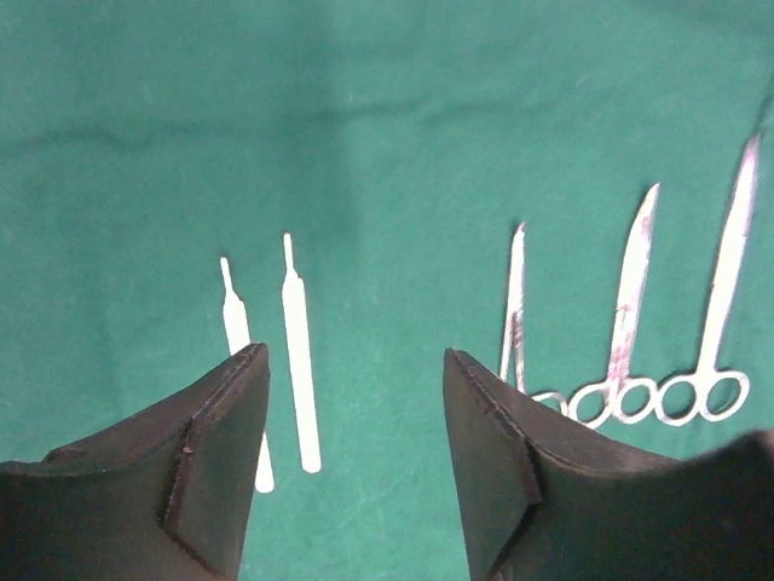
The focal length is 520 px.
Prompt: Distance between end-effector fingertips and the scissors at (706, 375) in meters? Leave out the unit.
Response: 0.249

